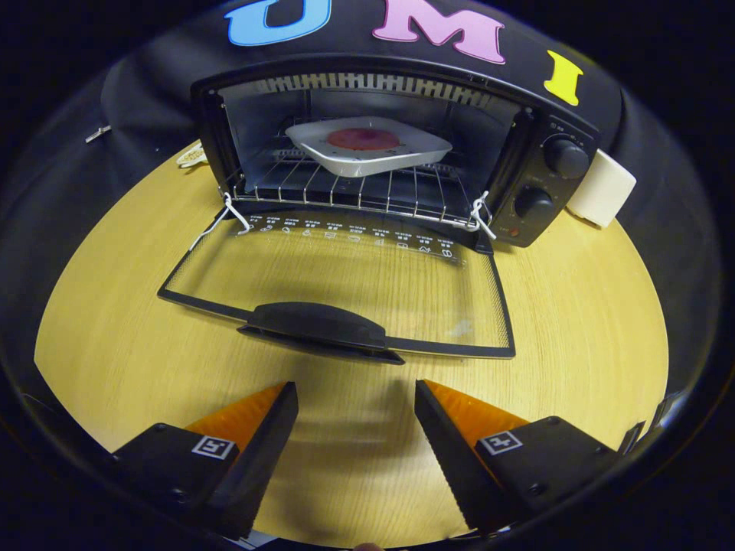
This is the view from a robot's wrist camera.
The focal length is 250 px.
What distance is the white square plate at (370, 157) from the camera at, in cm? 20.0
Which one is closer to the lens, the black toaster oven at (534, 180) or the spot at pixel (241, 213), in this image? black toaster oven at (534, 180)
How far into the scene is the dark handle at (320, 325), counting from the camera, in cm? 14.1
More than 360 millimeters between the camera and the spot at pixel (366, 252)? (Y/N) N.
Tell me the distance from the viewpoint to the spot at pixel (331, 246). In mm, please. 240
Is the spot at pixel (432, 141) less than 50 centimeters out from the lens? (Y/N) Y.
